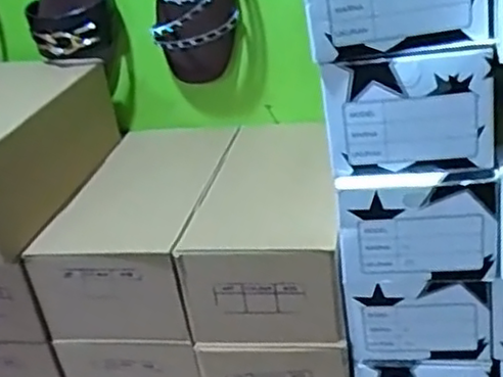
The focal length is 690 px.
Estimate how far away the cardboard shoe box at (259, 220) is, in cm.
70.1
